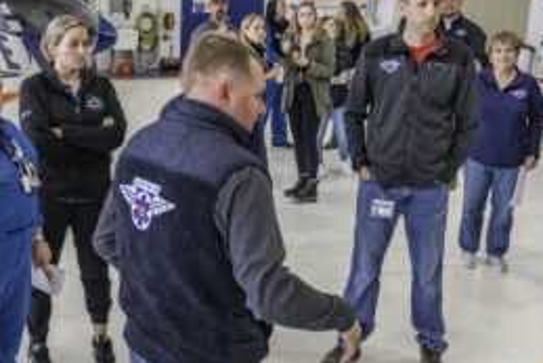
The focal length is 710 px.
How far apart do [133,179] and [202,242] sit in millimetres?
249

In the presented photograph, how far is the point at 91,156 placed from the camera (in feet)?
10.3

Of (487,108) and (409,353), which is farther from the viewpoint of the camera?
(487,108)

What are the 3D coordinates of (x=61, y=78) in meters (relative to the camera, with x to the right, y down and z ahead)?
(-0.93, -0.46, 3.03)

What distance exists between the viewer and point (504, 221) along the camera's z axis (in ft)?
16.5

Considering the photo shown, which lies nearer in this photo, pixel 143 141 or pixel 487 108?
pixel 143 141

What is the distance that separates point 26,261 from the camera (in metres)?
2.67

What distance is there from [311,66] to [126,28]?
800cm

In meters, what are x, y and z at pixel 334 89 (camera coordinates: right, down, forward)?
(0.55, -0.85, 6.69)

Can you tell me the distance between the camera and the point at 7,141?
8.40ft

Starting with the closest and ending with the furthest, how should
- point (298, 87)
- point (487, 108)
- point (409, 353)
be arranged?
point (409, 353)
point (487, 108)
point (298, 87)

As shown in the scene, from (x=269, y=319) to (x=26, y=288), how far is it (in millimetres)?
1376

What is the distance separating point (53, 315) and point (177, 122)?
8.60ft

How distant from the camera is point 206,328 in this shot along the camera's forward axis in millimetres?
1777

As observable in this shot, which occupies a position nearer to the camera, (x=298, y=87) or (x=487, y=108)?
(x=487, y=108)

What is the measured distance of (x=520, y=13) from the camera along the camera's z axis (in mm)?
11477

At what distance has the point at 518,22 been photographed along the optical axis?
1149 centimetres

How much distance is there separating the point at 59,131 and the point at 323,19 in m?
4.59

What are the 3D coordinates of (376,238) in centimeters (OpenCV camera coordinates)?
(49, 27, 354)

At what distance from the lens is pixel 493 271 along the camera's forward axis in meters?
5.12

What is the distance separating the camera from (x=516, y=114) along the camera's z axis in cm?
483

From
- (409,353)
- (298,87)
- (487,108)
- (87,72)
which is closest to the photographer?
(87,72)

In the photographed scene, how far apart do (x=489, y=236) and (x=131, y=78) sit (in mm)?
9285
